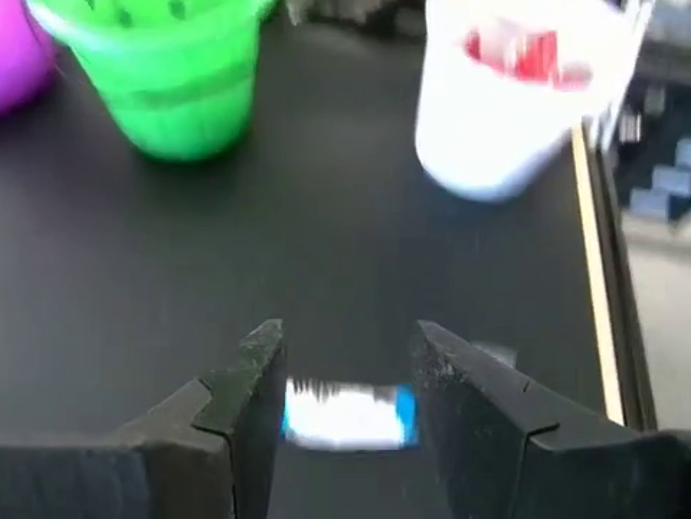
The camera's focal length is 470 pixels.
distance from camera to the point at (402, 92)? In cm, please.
47.8 cm or so.
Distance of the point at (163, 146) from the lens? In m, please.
It's 0.361 m away.
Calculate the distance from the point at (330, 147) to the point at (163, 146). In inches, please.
Just about 5.8 in.
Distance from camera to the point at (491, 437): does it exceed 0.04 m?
yep
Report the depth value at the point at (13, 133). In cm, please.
It's about 39.7 cm away.
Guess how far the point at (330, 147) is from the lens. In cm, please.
42.6 cm or so.
